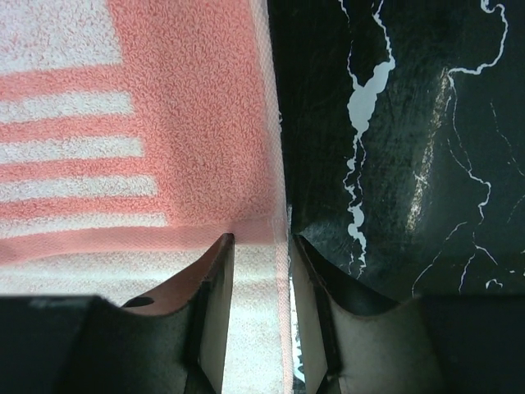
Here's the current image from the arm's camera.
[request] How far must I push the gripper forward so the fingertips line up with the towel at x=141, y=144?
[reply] 2.0 cm along the approach axis.
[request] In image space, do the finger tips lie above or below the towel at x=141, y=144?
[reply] The finger tips appear below the towel at x=141, y=144 in the shot.
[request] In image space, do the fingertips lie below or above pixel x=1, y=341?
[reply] The fingertips appear above pixel x=1, y=341 in the picture.
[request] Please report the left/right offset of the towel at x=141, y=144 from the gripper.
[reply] Approximately 4.9 cm left.
